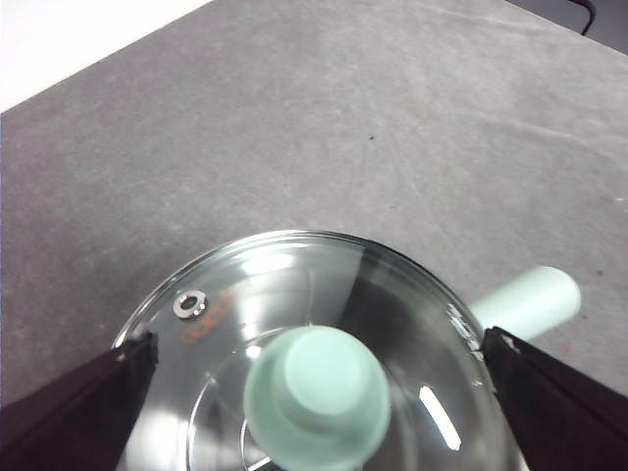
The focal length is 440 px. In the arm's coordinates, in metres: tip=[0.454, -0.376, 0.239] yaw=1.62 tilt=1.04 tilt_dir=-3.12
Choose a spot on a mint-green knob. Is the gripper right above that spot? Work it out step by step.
Mint-green knob: at (317, 401)
Going straight down, the gripper lands at: (322, 363)
Gap right in the image ~ -0.002 m
Gap up in the image ~ -0.011 m
Image right, in the arm's axes = (cos(yaw), sin(yaw)) = (cos(1.62), sin(1.62)) = (-0.049, 0.999)
Image up, in the arm's axes = (-sin(yaw), cos(yaw)) = (-0.999, -0.049)
Move = gap right * image right + gap up * image up = -0.002 * (-0.049, 0.999) + (-0.011) * (-0.999, -0.049) = (0.011, -0.001) m
New position = tip + move = (0.454, -0.376) + (0.011, -0.001) = (0.465, -0.377) m
Distance to move = sqrt(0.011**2 + (-0.001)**2) = 0.011 m
Lined up (within 0.02 m)? 0.011 < 0.02, so yes
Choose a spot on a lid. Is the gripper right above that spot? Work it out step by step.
Lid: at (221, 314)
Going straight down, the gripper lands at: (322, 363)
Gap right in the image ~ -0.045 m
Gap up in the image ~ 0.048 m
Image right, in the arm's axes = (cos(yaw), sin(yaw)) = (cos(1.62), sin(1.62)) = (-0.049, 0.999)
Image up, in the arm's axes = (-sin(yaw), cos(yaw)) = (-0.999, -0.049)
Move = gap right * image right + gap up * image up = -0.045 * (-0.049, 0.999) + 0.048 * (-0.999, -0.049) = (-0.046, -0.047) m
New position = tip + move = (0.454, -0.376) + (-0.046, -0.047) = (0.408, -0.423) m
Distance to move = sqrt((-0.046)**2 + (-0.047)**2) = 0.066 m
Lined up (within 0.02 m)? 0.066 >= 0.02, so no
